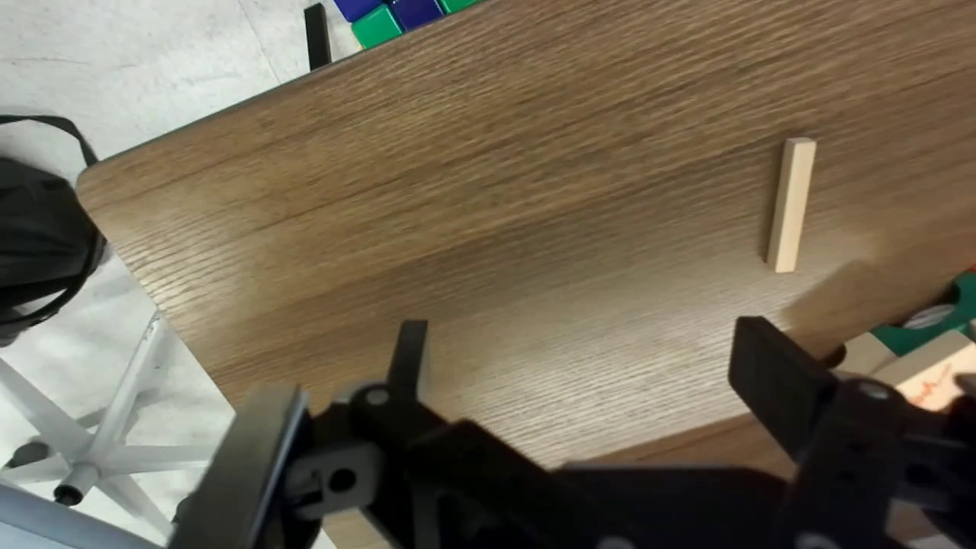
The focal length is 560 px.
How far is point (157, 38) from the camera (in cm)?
90.4
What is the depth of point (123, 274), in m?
1.09
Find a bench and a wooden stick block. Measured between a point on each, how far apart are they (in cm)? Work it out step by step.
Bench: pixel (457, 191), depth ≈ 28.6 cm
Wooden stick block: pixel (792, 204), depth ≈ 28.3 cm
Difference across the image ≈ 17.0 cm
Depth difference = 28.6 - 28.3 = 0.3 cm
Distance = √(difference across the image² + depth difference²) = √(17.0² + 0.3²) = 17.0 cm
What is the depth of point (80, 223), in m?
0.99
